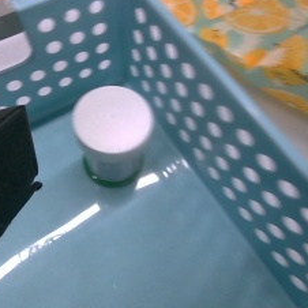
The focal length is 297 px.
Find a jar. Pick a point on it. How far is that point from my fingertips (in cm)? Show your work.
Where the fingertips would meet: at (173, 131), depth ≈ 10.8 cm
Jar: at (113, 131), depth ≈ 14.9 cm
Ahead = object depth - fingertip depth = 14.9 - 10.8 = 4.1 cm
Right of the fingertips ≈ -2.8 cm
Down from the fingertips ≈ -0.2 cm
Total distance = sqrt(ahead^2 + right^2 + down^2) = sqrt(4.1^2 + (-2.8)^2 + (-0.2)^2) = 5.0 cm
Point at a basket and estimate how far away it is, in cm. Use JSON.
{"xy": [226, 165], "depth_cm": 16.4}
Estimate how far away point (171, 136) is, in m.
0.206
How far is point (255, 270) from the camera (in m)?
0.178
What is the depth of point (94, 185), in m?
0.191
